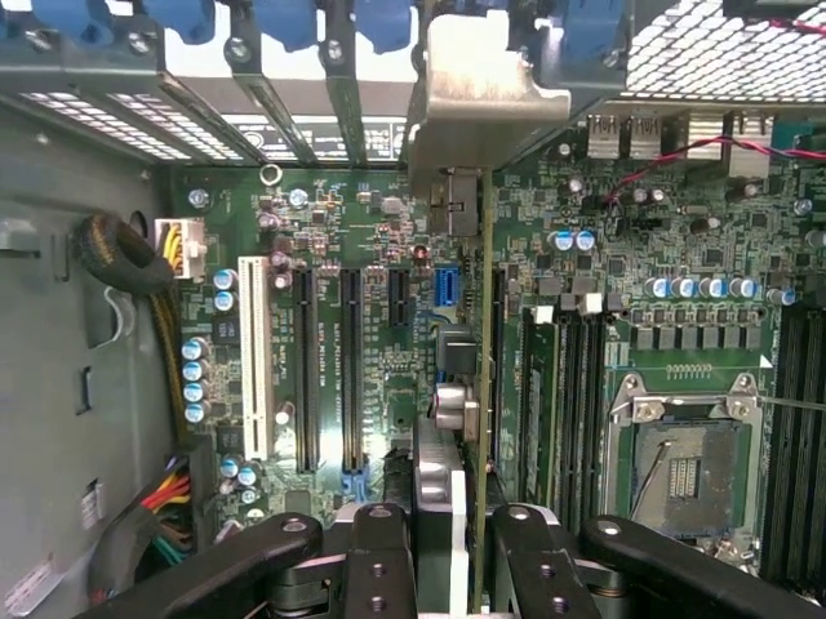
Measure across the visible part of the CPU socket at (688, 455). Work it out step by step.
Physical span ≈ 7.6 cm
Opposite edges: (605, 455), (758, 455)
Span in pixels = 758 − 605 = 153 px
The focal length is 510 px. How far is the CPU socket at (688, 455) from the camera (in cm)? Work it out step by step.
Depth = focal length × physical span ÷ span in pixels = 510 × 7.6 ÷ 153 = 25.3 cm
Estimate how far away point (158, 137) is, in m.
0.16
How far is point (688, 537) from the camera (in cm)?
24.2
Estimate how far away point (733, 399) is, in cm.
23.4
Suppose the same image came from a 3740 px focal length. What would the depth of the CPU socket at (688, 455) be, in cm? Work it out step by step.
Depth = focal length × physical span ÷ span in pixels = 3740 × 7.6 ÷ 153 = 185.8 cm
